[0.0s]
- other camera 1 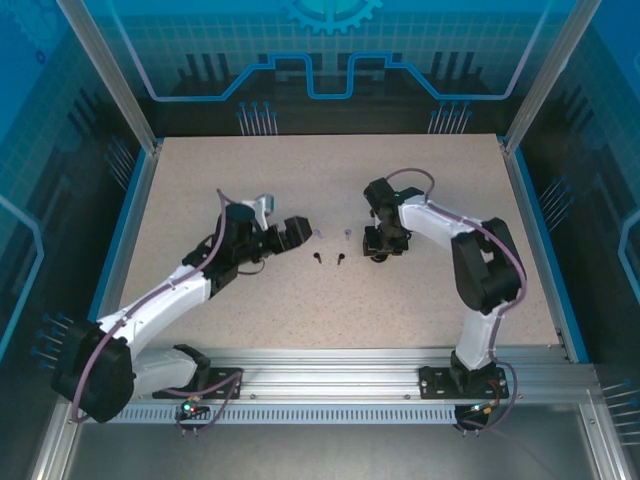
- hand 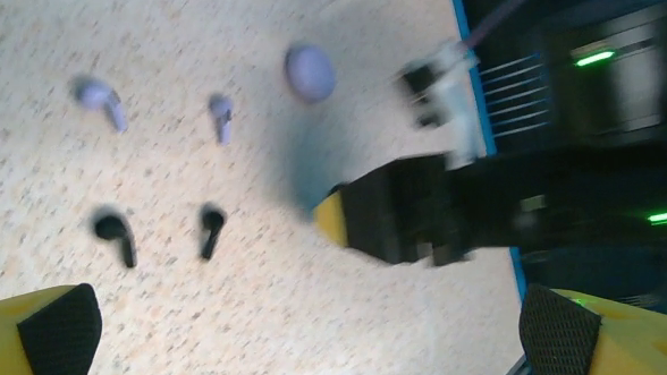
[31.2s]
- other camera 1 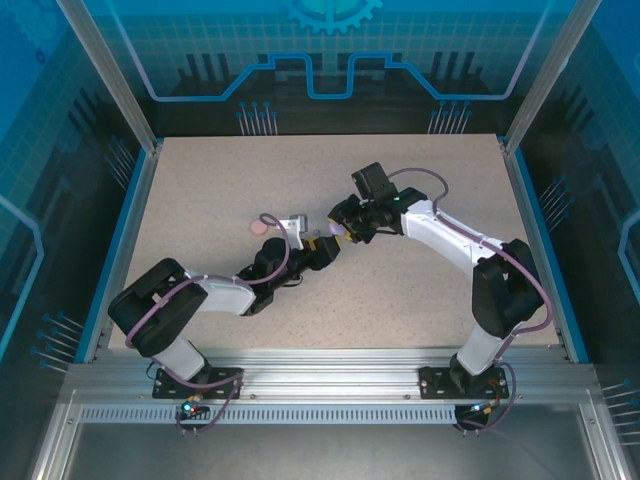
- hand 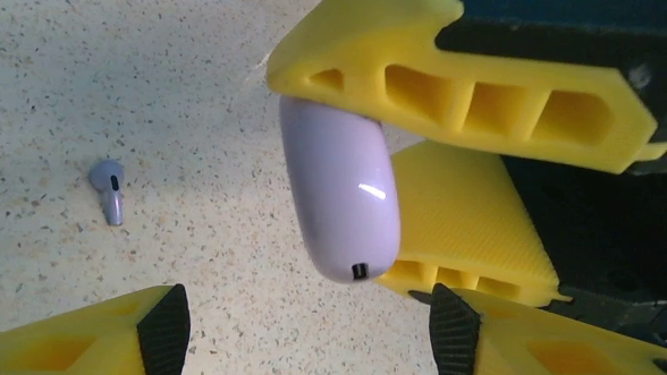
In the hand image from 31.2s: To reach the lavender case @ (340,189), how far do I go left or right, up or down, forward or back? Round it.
Move 0 inches right, 1 inch up and 0 inches forward.
